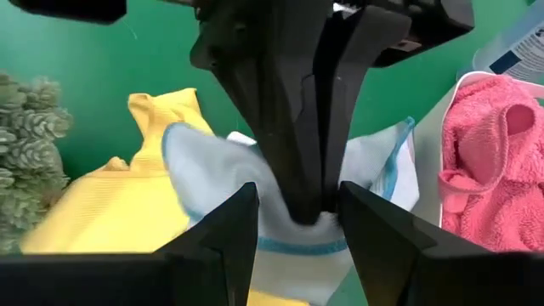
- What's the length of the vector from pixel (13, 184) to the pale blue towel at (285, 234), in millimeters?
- 176mm or so.
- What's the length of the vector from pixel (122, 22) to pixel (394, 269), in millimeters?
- 377mm or so.
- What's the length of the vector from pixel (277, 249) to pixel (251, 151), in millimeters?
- 44mm or so.
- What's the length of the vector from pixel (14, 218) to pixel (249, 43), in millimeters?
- 204mm or so.
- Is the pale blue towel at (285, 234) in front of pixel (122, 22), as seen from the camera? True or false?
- True
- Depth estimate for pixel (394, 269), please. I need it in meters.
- Maybe 0.067m.
